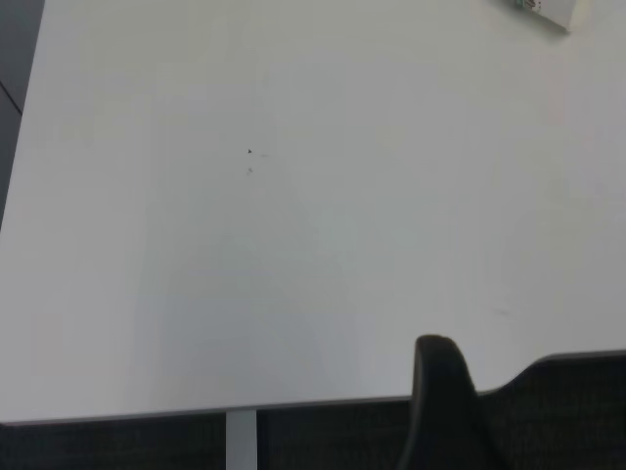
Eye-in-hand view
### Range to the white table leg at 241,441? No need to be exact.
129 centimetres

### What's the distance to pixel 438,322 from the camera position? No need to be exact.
50 centimetres

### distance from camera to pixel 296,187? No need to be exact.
56 centimetres

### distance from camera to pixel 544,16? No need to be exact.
63 centimetres

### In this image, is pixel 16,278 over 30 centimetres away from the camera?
yes

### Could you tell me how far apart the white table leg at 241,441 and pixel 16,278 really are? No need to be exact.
87 centimetres

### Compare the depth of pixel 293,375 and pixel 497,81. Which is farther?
pixel 497,81

